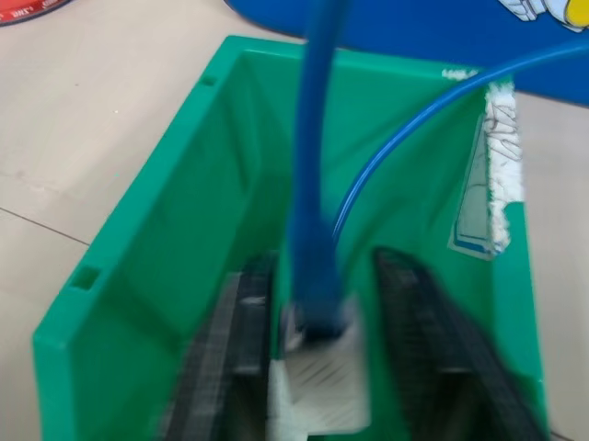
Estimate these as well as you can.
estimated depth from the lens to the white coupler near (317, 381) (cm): 8.2
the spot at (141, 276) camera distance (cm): 10.5
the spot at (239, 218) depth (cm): 17.0
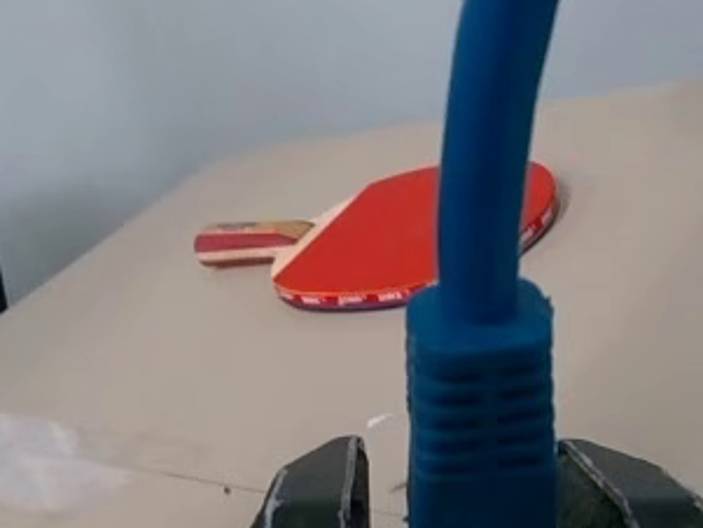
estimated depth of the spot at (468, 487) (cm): 6.8
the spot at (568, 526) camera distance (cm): 8.3
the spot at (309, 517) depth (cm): 7.4
